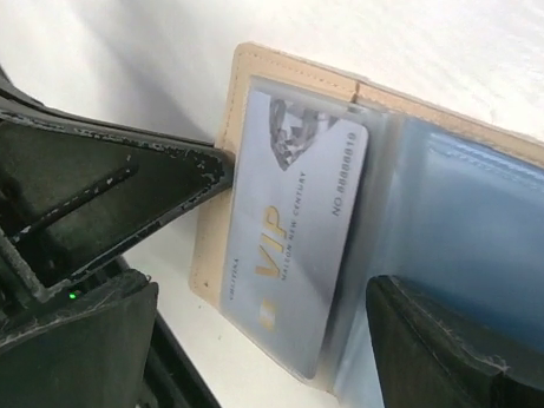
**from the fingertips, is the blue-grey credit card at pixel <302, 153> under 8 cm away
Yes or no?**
Yes.

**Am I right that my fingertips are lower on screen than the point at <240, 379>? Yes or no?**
No.

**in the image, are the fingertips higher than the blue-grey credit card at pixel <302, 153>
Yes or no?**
No.

